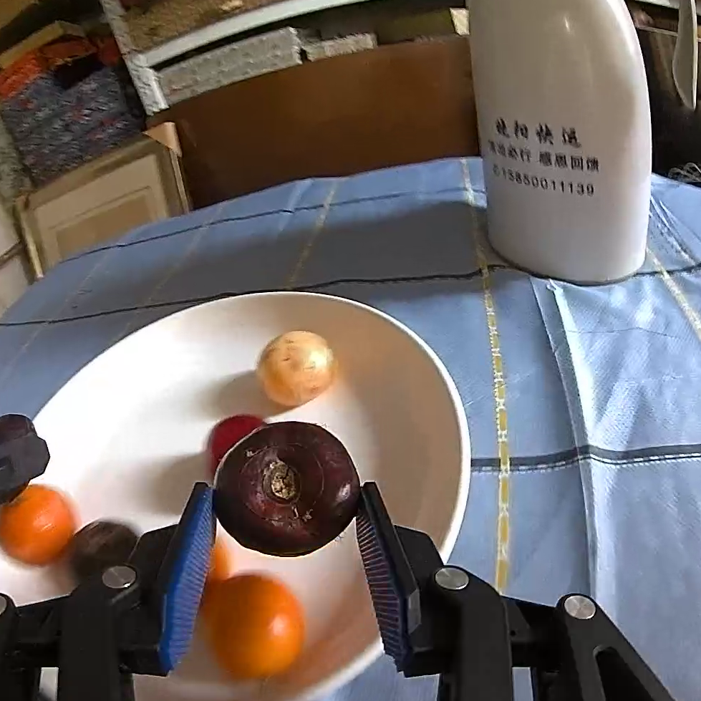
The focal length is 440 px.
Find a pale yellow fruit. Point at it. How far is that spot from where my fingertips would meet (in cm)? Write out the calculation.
Where the fingertips would meet: pixel (291, 505), depth ≈ 12.9 cm
Pale yellow fruit: pixel (297, 366), depth ≈ 22.9 cm
Ahead = object depth − fingertip depth = 22.9 − 12.9 = 10.0 cm
Right of the fingertips ≈ 0.4 cm
Down from the fingertips ≈ -4.5 cm
Distance = √(ahead² + right² + down²) = √(10.0² + 0.4² + (-4.5)²) = 11.0 cm
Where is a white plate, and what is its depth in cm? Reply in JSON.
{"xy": [142, 383], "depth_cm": 28.9}
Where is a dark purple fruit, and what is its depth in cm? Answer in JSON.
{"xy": [288, 487], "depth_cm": 12.1}
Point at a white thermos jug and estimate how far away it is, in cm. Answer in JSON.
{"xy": [564, 111], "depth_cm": 19.1}
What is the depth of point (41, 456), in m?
0.164
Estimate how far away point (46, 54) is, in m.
1.001
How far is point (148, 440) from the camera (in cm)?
26.0
